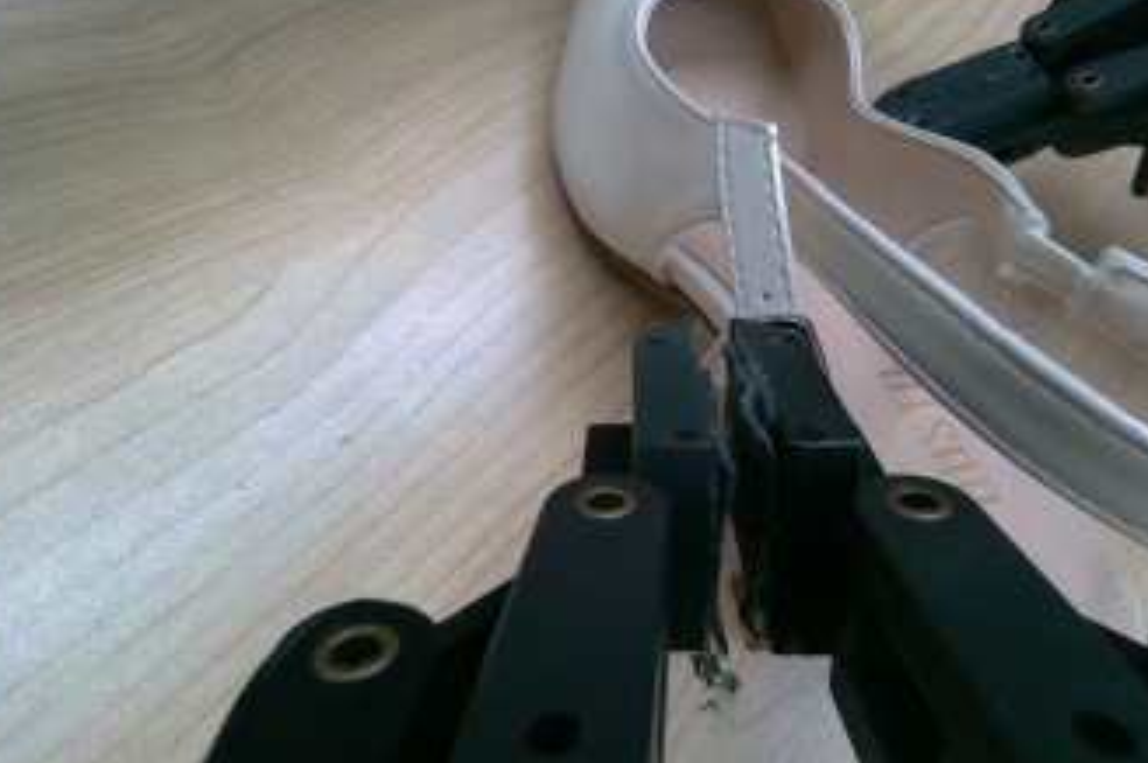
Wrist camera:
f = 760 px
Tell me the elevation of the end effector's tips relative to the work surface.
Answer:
60 mm.
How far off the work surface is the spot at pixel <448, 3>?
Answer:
0 mm.
